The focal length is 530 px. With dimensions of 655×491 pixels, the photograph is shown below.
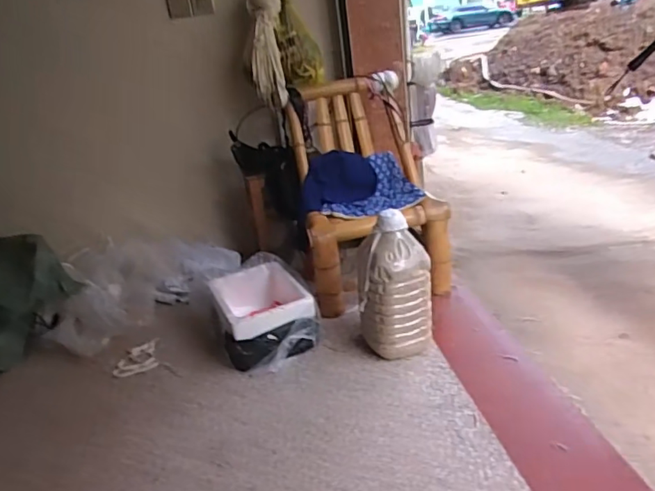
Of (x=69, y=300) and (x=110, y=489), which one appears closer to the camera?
(x=110, y=489)

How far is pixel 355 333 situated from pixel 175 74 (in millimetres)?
1313

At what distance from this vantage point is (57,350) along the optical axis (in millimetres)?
1634

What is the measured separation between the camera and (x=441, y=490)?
106.7 cm

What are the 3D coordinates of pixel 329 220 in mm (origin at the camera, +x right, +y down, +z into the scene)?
(6, -81, 1702)

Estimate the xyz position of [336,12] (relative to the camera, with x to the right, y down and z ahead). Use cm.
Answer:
(3.3, -82.6, 189.8)

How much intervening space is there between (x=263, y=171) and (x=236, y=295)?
481 millimetres

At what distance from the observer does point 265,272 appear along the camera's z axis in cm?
176.9

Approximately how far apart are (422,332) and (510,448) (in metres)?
0.412

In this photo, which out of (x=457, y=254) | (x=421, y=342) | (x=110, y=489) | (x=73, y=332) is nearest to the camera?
(x=110, y=489)

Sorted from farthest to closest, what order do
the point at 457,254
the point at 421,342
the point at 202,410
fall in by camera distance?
the point at 457,254 > the point at 421,342 > the point at 202,410

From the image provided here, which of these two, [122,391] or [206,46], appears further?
[206,46]

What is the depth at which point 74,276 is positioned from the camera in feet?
5.691

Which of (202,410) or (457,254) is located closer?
(202,410)

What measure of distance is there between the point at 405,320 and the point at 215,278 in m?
0.632

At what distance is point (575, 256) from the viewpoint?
1.943 metres

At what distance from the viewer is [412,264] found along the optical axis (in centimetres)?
140.7

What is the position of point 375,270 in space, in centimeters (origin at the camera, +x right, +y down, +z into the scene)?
(12.4, 6.4, 139.3)

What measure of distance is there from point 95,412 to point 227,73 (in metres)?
1.376

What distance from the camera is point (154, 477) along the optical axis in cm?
116.5

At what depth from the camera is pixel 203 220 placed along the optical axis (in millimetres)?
2459

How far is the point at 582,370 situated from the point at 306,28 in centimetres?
142.1

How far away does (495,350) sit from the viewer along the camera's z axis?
1.472 m
